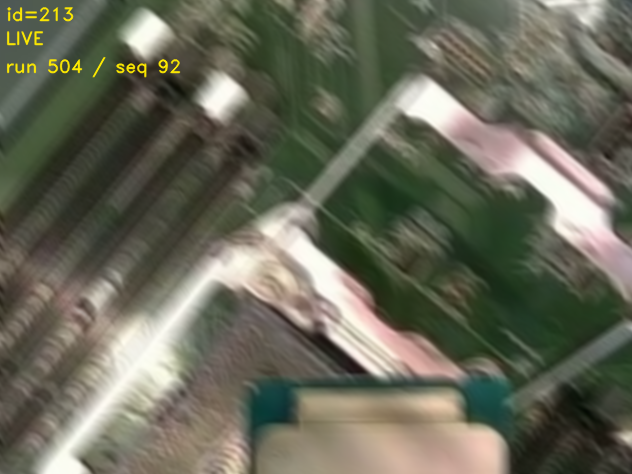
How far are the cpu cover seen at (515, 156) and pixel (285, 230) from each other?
The distance of the cpu cover seen at (515, 156) from pixel (285, 230) is about 5.5 cm.
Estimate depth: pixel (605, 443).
Pixel (605, 443) has a depth from the camera of 20.0 cm.
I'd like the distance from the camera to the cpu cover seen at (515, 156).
Looking through the camera, the cpu cover seen at (515, 156) is about 20.3 cm away.
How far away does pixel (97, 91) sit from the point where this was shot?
The camera is separated from pixel (97, 91) by 20.2 cm.
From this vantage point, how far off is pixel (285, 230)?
In camera coordinates, pixel (285, 230) has a depth of 20.5 cm.
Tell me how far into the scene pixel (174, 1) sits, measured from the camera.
The z-distance from the camera to pixel (174, 1) is 20.2 cm.
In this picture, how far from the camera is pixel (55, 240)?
The distance from the camera to pixel (55, 240) comes out to 20.4 cm.
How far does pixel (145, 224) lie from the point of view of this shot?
The depth of pixel (145, 224) is 20.4 cm.
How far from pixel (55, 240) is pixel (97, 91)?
The vector from pixel (97, 91) to pixel (55, 240) has a length of 3.5 cm.
